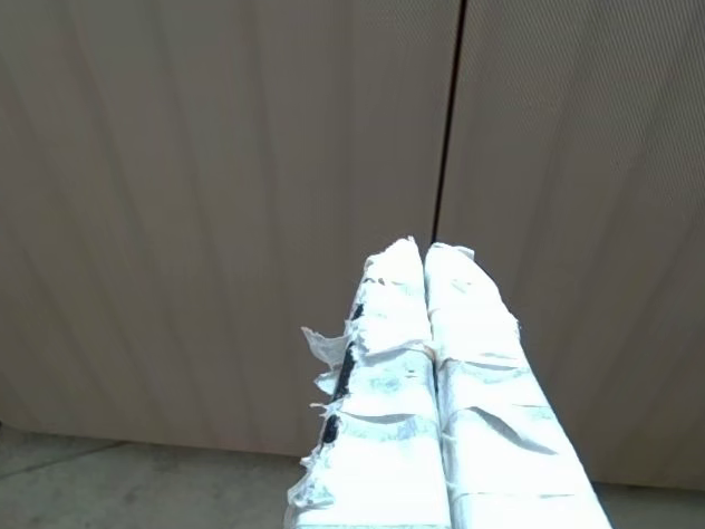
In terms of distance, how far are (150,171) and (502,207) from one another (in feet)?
0.694

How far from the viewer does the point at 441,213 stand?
447mm

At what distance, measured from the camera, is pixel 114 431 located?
74.7cm

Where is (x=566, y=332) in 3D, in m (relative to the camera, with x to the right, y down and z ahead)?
(0.156, 0.050, 0.527)

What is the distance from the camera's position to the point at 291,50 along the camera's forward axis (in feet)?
1.207

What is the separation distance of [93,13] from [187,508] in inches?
21.91

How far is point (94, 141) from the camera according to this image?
43.0cm

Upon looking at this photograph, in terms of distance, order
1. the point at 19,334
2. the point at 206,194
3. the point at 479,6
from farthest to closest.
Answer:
the point at 19,334
the point at 206,194
the point at 479,6

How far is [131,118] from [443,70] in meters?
0.175

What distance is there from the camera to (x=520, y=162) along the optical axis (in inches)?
16.06

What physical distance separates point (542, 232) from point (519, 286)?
0.184ft

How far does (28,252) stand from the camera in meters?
0.520

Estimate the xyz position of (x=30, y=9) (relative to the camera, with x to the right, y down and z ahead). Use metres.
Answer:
(-0.157, -0.124, 0.366)

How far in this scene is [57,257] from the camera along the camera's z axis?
0.519 m

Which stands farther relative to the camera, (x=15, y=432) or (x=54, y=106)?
(x=15, y=432)

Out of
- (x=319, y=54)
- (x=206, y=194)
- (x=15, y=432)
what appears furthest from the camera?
(x=15, y=432)

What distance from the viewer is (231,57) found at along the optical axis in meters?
0.374

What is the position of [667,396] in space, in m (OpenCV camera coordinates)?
(0.257, 0.108, 0.584)

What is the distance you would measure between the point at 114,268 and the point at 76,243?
3.2 cm

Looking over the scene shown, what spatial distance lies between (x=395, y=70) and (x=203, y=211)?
16.3 cm

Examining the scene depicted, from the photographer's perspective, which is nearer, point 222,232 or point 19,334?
point 222,232

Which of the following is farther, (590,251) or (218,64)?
(590,251)

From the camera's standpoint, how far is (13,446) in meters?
0.812
